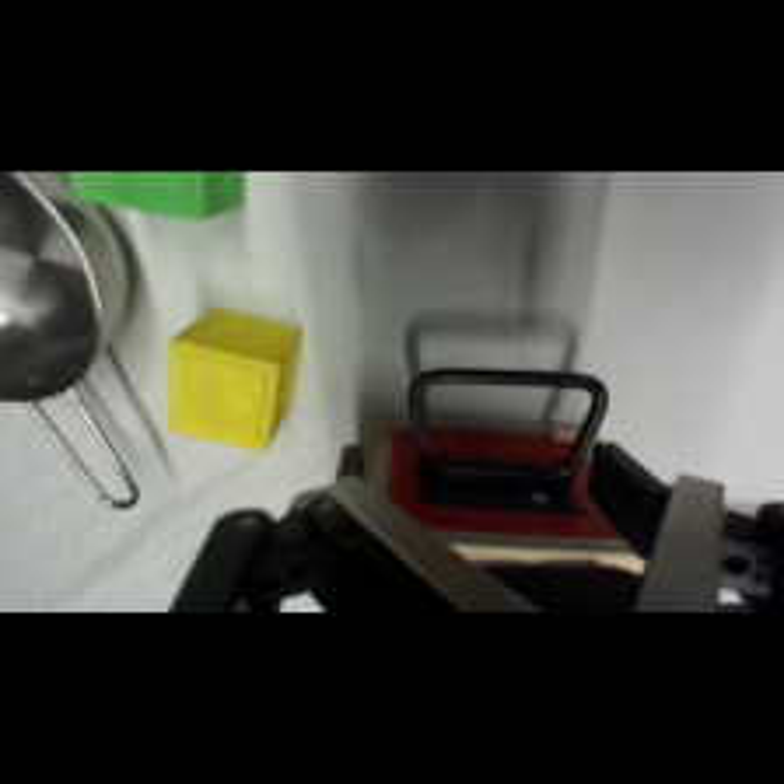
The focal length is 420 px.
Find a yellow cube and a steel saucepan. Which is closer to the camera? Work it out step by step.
Yellow cube: at (232, 372), depth ≈ 22.2 cm
Steel saucepan: at (64, 271), depth ≈ 25.1 cm
Comparison: 22.2 < 25.1
Closer: yellow cube
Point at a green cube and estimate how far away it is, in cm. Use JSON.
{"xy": [180, 194], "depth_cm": 18.3}
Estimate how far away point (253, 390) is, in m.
0.226
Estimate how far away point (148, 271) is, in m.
0.249
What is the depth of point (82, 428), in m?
0.302
